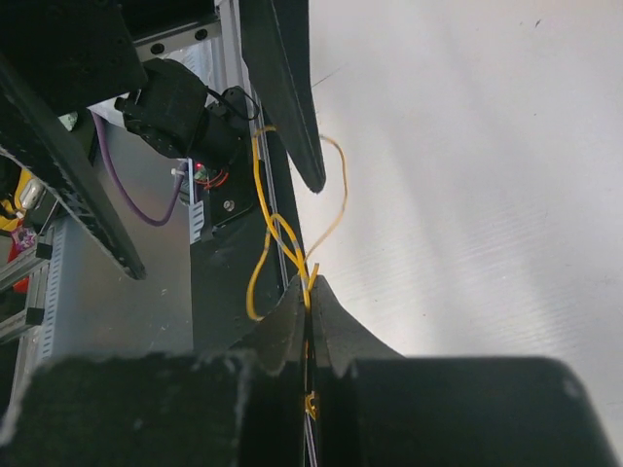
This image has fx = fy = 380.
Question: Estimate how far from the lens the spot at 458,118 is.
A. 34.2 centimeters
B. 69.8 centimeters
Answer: A.

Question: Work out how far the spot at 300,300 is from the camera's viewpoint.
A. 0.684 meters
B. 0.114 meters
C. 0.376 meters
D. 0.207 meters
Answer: B.

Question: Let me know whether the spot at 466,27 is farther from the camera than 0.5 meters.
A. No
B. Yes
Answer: A.

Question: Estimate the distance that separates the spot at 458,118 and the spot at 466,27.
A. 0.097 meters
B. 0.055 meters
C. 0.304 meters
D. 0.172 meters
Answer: A.

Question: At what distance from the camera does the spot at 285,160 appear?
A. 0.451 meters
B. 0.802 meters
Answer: A.

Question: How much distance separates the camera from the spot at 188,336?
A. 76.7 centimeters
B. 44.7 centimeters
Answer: B.

